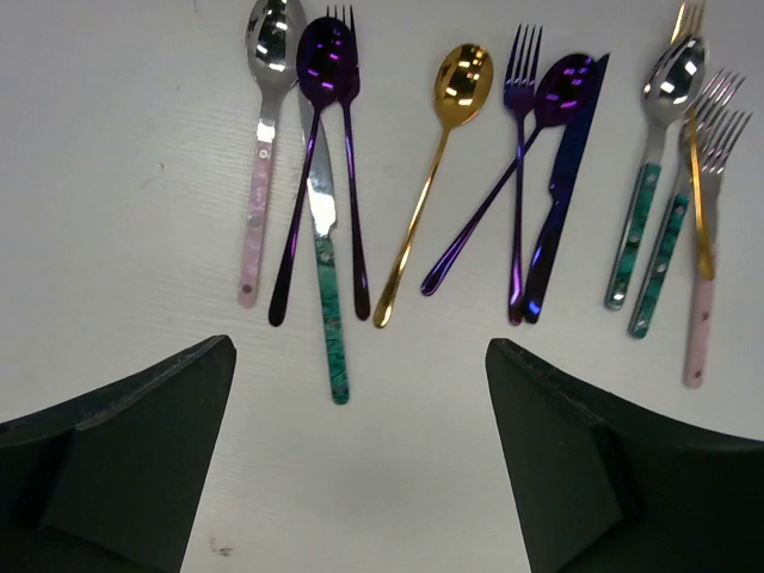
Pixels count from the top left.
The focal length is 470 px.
Operator: On the screen, to get to the dark blue knife at (559, 203), which vertical direction does the pink-handled fork at (701, 310) need to take?
Robot: up
Operator: As the frame is displayed, does the pink-handled fork at (701, 310) sit down or up from the gold spoon at (430, 178)?
Robot: down
Operator: Which sideways direction is toward the dark blue knife at (559, 203) for the gripper, left or right?
Robot: right
Operator: Looking at this image, is the dark blue knife at (559, 203) placed to the right or the left of the gold spoon at (430, 178)?
Robot: right
Operator: In comparison with the gold spoon at (430, 178), is the pink-handled spoon at (257, 178) positioned left or right in the photo?
Robot: left
Operator: On which side of the pink-handled fork at (701, 310) do the gripper's jaws appear in the photo, left or right?
Robot: left
Operator: In the picture, would the teal-handled knife at (326, 288) be moved right or left to get to the pink-handled fork at (701, 310)?
Robot: right
Operator: Direction in the image for moving the teal-handled knife at (326, 288) to the gold spoon at (430, 178)? Answer up or down.
Robot: up
